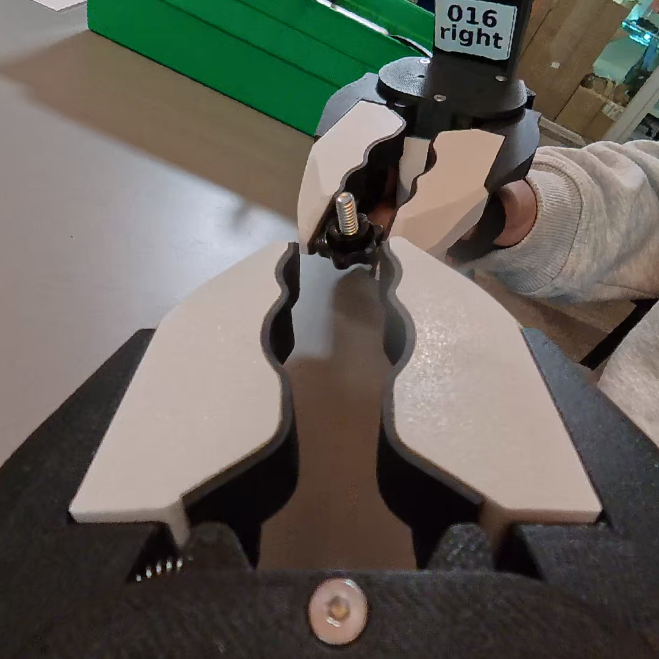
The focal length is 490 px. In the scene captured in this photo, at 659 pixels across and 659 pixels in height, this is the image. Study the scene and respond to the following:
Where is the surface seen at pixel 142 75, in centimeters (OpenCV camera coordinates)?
(-14.8, -20.6, 37.7)

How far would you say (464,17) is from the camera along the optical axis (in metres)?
0.219

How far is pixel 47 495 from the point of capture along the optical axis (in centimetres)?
6.9

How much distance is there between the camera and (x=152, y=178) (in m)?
0.293

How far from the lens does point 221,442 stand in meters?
0.075

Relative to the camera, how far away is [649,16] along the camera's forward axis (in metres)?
4.499

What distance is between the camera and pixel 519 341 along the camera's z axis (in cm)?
9.0

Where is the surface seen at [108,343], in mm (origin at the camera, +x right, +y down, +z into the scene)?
(-91, 3, 211)

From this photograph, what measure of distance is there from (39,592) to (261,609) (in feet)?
0.087

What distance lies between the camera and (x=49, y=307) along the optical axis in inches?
8.32

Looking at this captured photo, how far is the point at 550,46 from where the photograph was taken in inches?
142.61

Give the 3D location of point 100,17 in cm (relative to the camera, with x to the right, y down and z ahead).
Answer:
(-18.6, -25.9, 38.2)

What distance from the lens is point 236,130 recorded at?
0.372 m
